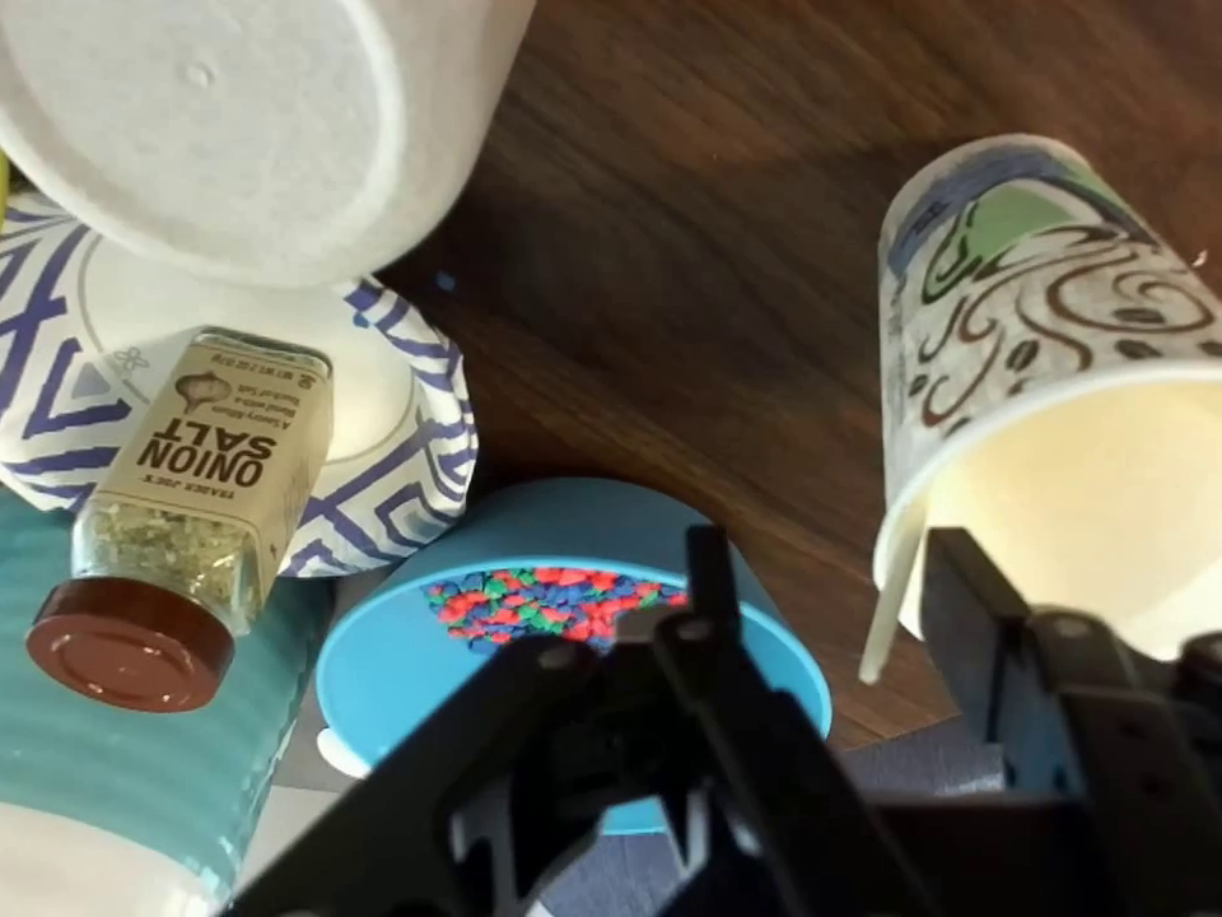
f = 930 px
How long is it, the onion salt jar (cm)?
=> 12
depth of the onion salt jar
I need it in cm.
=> 25
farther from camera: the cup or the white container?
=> cup
